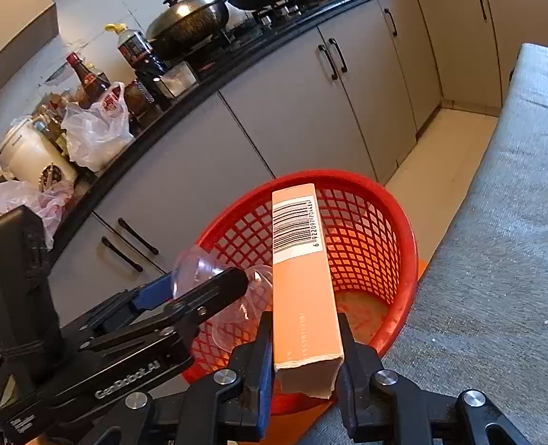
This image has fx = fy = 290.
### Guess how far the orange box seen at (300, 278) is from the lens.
Approximately 10.9 cm.

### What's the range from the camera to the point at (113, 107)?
Approximately 54.7 cm.

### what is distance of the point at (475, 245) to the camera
Approximately 14.6 cm.

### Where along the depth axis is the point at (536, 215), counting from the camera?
Approximately 13.3 cm.

